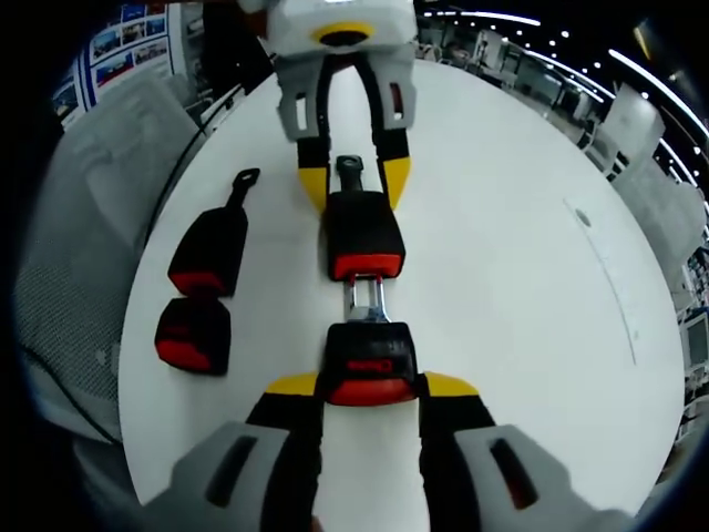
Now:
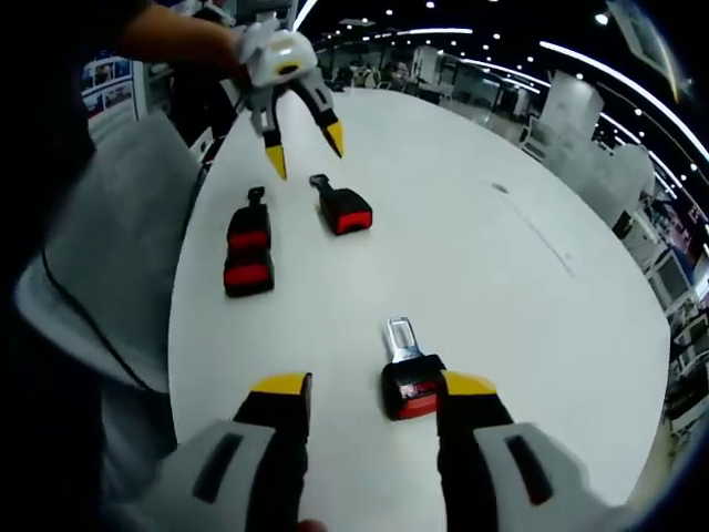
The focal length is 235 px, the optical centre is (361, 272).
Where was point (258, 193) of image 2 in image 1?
[249, 179]
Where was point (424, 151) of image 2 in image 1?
[493, 142]
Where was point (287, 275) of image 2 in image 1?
[248, 347]
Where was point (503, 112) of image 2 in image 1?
[563, 112]
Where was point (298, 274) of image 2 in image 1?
[264, 350]
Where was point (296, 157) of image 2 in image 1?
hidden
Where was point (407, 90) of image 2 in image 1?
[469, 70]
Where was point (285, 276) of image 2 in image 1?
[244, 349]
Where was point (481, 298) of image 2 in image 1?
[532, 420]
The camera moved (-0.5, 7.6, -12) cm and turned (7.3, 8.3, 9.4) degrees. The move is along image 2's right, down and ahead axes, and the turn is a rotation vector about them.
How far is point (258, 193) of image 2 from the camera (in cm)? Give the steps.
In image 1: (249, 179)
Lens distortion: too large to triangulate
Depth by eye ≈ 32.2 cm
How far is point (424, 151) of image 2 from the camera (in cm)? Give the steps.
In image 1: (493, 142)
Lens distortion: too large to triangulate
Depth by eye ≈ 50.4 cm
